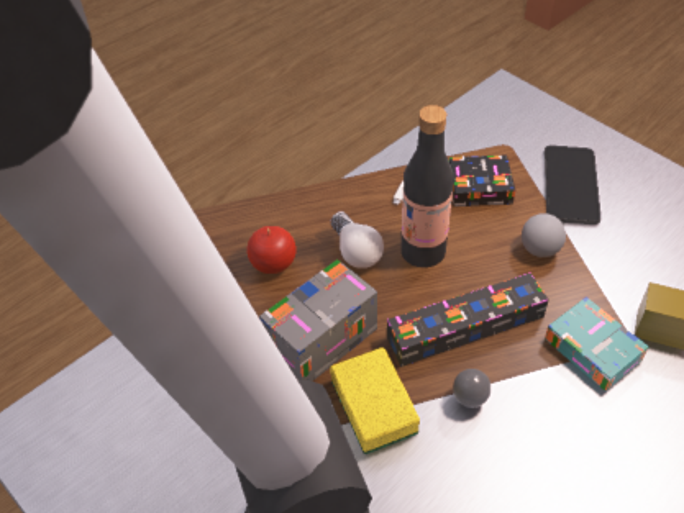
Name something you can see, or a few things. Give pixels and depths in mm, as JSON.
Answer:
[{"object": "ball", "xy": [543, 235], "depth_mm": 985}, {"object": "box", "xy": [483, 181], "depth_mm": 1081}, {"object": "sponge", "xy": [374, 400], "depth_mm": 861}, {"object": "bulb", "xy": [358, 241], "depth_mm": 984}]

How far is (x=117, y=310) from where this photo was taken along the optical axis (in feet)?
1.330

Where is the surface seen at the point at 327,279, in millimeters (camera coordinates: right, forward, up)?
(-17, 916, -27)

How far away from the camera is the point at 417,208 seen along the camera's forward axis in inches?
37.05

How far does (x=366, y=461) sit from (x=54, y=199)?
1.933ft

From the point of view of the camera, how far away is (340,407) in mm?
893

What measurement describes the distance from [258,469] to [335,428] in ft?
0.323

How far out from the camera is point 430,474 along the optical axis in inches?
33.02

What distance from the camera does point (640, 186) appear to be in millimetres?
1107

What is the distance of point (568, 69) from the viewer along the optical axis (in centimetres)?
269.7

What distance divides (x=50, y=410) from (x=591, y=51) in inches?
94.33

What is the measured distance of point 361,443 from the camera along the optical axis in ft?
2.774

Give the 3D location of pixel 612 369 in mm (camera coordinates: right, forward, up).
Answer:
(306, 880, -128)

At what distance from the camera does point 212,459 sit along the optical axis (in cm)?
85.9

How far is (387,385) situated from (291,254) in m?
0.223
